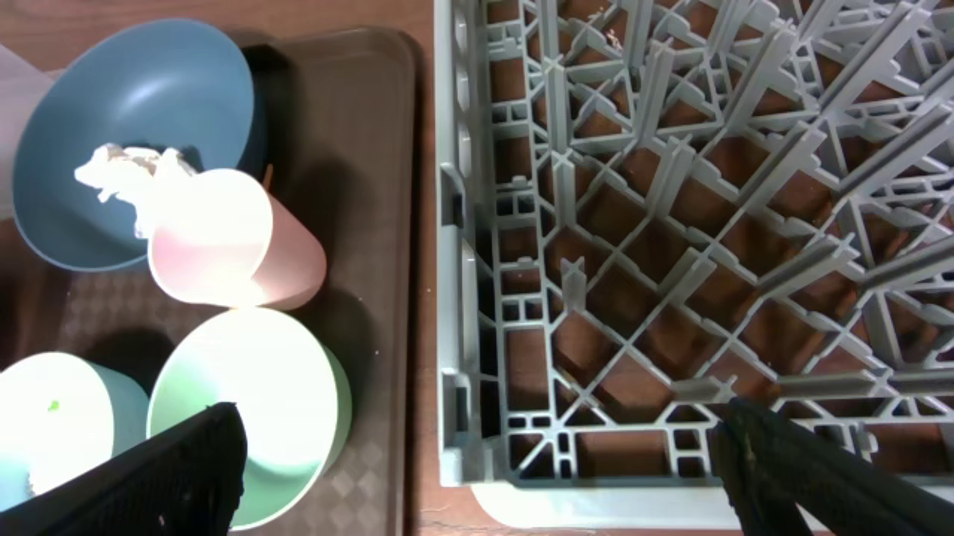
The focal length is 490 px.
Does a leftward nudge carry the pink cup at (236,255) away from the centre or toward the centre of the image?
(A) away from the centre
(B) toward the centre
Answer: A
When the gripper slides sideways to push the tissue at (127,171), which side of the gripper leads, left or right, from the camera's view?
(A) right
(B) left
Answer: B
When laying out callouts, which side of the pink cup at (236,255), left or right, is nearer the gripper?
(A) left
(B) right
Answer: B
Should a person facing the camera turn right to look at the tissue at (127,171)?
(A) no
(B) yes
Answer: B
